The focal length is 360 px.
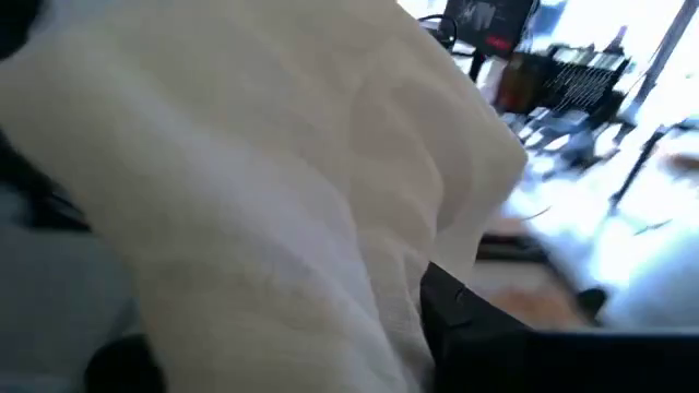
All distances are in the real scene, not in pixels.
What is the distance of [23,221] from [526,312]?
34.90 inches

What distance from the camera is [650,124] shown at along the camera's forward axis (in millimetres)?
2517

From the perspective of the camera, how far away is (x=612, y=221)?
113.42 inches

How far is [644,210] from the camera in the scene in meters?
3.069

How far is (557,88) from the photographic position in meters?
2.164

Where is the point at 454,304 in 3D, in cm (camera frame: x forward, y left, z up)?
(6.8, -1.9, -2.0)

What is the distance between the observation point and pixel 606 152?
347.7 cm

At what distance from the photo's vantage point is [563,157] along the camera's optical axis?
3568 millimetres

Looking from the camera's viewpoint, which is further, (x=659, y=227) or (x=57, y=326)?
(x=659, y=227)

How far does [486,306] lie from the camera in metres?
0.068

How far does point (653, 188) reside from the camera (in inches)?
134.89

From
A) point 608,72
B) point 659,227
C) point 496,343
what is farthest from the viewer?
point 659,227

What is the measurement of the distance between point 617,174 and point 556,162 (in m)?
0.557

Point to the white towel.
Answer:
[273,186]

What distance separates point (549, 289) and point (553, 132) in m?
3.377

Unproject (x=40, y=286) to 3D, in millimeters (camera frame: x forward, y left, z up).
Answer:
(548, 488, -137)

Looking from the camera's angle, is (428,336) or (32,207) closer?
(428,336)

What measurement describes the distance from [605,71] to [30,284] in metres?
2.632
